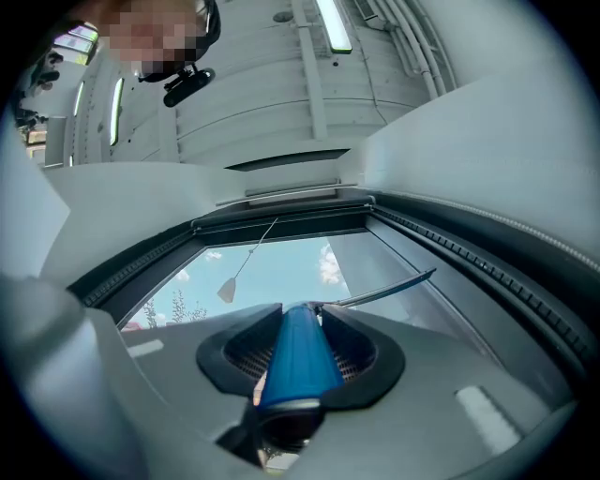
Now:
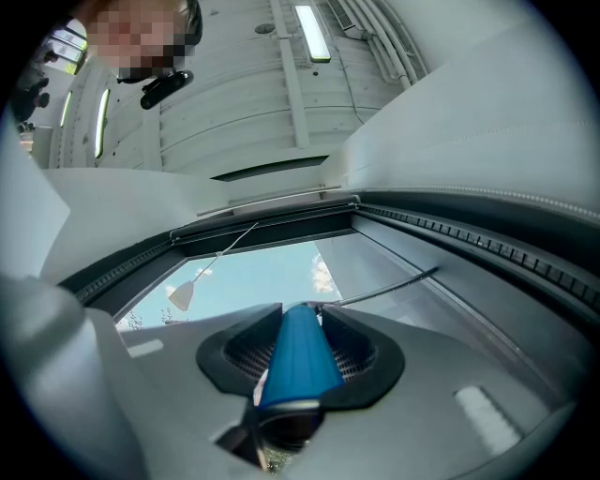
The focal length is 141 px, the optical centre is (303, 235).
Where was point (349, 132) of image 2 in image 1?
[367, 126]
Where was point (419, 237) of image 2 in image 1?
[425, 247]
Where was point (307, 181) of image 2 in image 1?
[324, 175]
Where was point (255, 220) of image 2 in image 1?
[274, 215]
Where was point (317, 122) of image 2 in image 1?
[335, 114]
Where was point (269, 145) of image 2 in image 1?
[286, 136]
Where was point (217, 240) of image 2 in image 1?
[238, 232]
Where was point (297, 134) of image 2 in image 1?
[315, 126]
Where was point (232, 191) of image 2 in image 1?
[248, 182]
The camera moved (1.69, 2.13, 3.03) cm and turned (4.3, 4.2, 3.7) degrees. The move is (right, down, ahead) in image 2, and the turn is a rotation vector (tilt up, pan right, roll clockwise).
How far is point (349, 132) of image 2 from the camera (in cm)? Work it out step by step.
Match in image 1: (367, 126)
Lens distortion: too large to triangulate
Depth: about 129.9 cm
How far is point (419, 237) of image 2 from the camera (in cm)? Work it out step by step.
Match in image 1: (425, 247)
Lens distortion: too large to triangulate
Depth: about 19.5 cm
